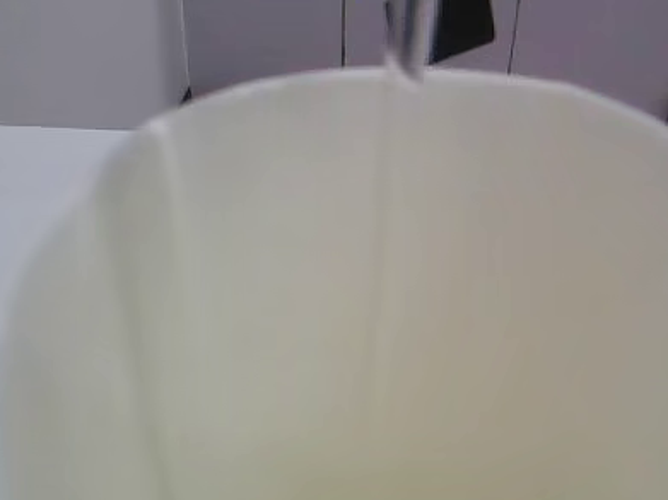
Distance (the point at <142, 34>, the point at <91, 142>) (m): 1.29
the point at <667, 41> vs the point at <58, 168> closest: point at <58, 168>
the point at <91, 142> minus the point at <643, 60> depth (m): -1.48
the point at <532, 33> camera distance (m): 1.90
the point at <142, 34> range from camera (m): 1.69
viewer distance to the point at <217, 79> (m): 2.07
